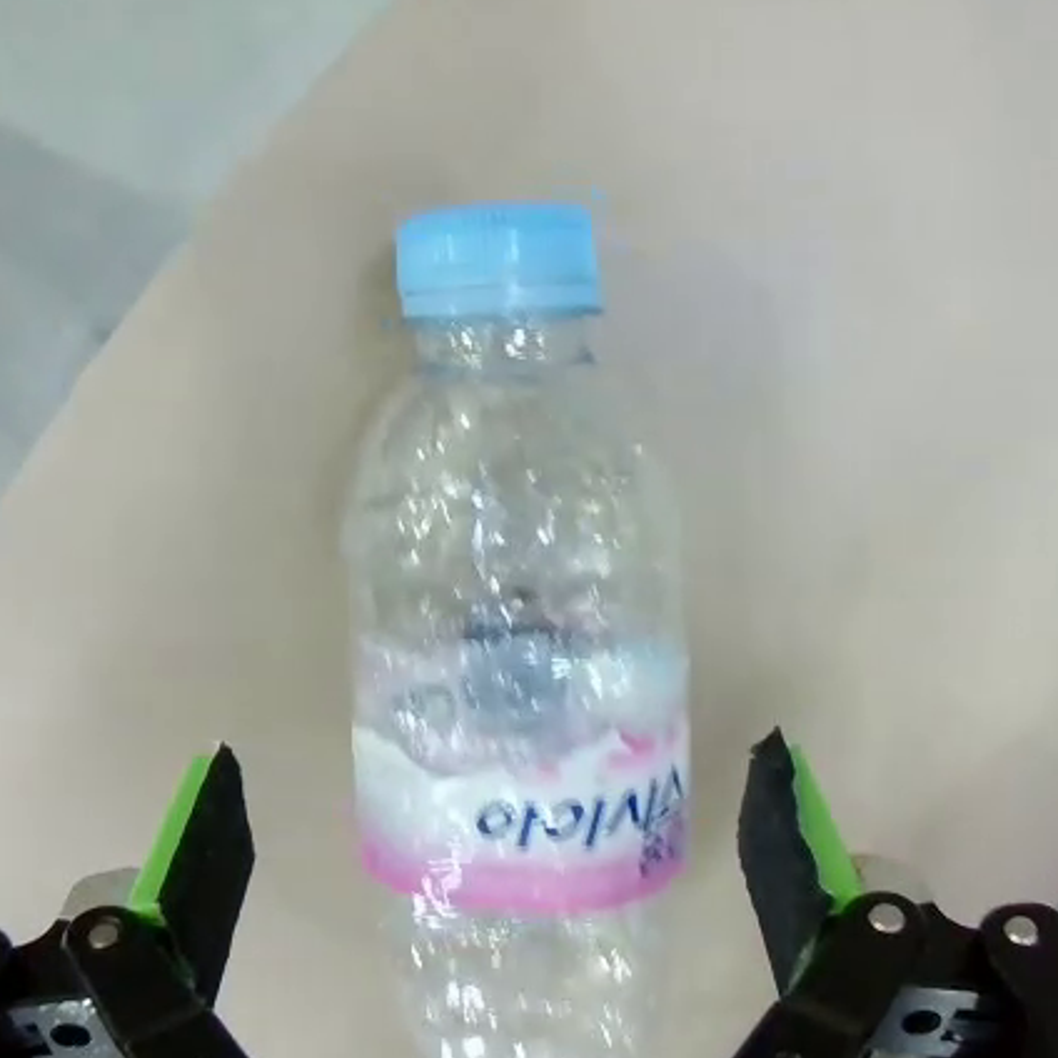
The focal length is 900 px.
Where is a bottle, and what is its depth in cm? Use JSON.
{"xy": [512, 542], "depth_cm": 12.6}
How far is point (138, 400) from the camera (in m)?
0.17
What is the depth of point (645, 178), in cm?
15.4
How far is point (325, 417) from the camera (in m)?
0.17
